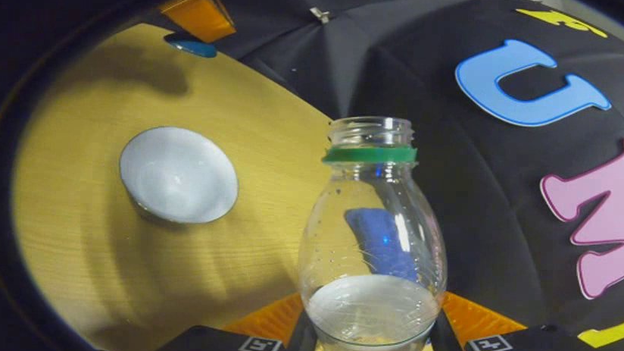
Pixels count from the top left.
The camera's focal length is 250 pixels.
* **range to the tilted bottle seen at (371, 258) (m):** 0.079
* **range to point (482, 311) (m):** 0.077
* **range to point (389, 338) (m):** 0.074
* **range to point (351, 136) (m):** 0.088
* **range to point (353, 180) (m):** 0.088
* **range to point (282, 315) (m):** 0.098
